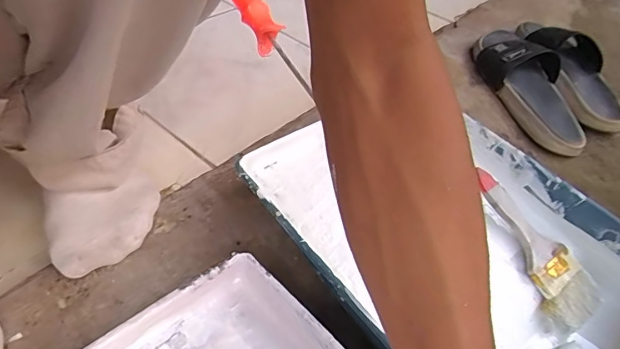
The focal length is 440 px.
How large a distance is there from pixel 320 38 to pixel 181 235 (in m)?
0.257

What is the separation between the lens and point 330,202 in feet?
1.387

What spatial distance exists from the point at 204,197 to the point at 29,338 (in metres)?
0.187

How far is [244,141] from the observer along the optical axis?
53.8 centimetres

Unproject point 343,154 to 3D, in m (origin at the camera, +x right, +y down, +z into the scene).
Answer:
(0.018, -0.011, 0.237)

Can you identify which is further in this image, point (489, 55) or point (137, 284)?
point (489, 55)

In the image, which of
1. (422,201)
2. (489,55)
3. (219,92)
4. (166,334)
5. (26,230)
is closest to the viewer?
(422,201)

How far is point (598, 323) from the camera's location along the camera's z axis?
0.442 metres

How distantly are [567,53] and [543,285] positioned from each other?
54.5cm

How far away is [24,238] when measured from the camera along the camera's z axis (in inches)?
16.43

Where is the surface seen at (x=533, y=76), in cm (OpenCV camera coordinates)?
(35.2, -15.4, 69.1)

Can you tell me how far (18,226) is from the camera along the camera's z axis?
0.426 m

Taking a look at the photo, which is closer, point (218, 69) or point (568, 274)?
point (568, 274)

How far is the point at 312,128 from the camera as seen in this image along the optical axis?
46.5 cm

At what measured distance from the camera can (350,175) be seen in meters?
0.234

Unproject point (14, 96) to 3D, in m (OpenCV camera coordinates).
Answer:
(-0.266, -0.070, 0.395)

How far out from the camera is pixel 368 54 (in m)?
0.221

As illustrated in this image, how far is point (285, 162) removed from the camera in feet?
1.446

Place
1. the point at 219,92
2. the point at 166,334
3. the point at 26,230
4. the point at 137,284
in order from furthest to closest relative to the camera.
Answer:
the point at 219,92, the point at 26,230, the point at 137,284, the point at 166,334

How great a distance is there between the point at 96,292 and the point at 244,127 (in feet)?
0.889

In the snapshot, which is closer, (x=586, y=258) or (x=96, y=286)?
(x=96, y=286)

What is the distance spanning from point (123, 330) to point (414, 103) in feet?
0.824

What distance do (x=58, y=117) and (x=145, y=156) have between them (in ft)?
0.641
